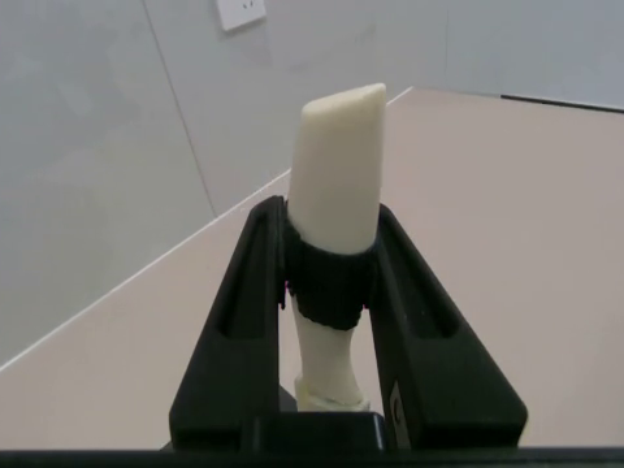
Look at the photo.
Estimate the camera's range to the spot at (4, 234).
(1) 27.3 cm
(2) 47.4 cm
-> 2
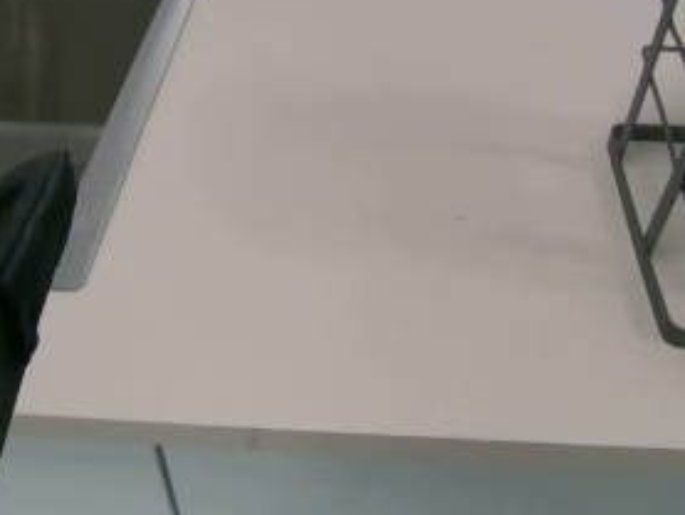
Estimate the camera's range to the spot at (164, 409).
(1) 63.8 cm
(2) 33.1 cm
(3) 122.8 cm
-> 2
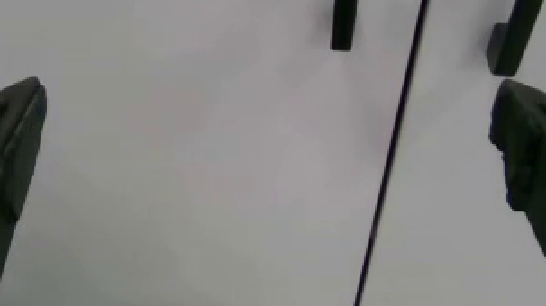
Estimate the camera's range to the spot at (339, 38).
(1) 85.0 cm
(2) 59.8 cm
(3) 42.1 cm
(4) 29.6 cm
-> 4
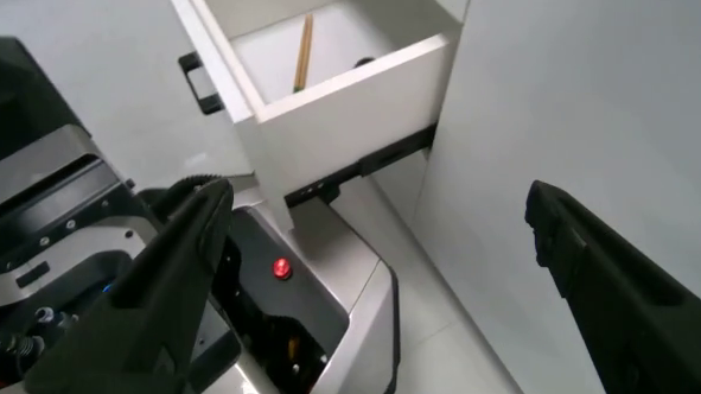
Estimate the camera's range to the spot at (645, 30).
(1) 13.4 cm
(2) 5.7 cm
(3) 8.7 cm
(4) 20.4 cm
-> 4
